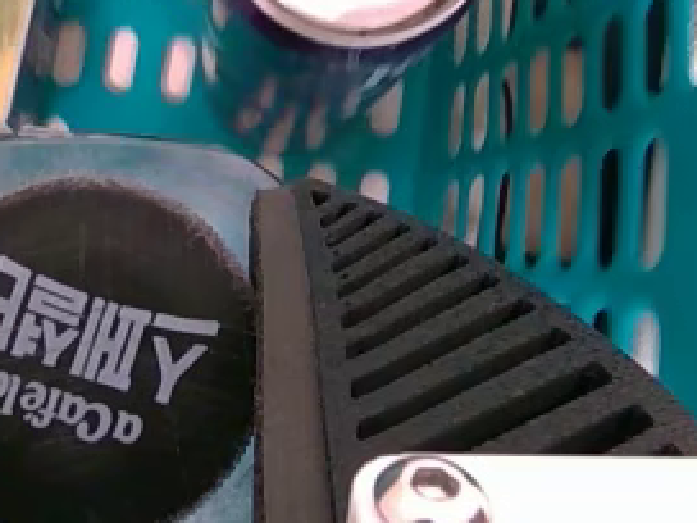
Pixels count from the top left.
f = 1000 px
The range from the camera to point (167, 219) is 10.9 cm.
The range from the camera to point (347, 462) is 8.2 cm.
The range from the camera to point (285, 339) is 9.7 cm.
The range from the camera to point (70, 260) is 10.6 cm.
